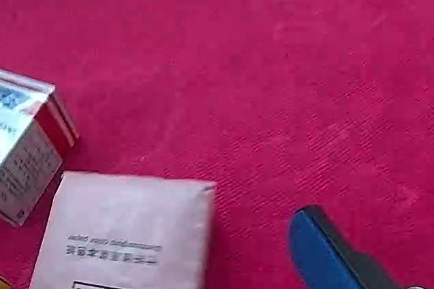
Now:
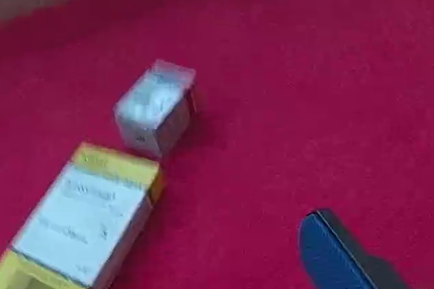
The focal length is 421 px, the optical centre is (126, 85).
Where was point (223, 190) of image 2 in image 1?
out of view
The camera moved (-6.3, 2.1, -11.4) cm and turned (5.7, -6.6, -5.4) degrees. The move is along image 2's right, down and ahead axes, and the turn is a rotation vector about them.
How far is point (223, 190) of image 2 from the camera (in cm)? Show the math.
Same point in image 1: out of view, so can't triangulate
Depth ≈ 23.8 cm
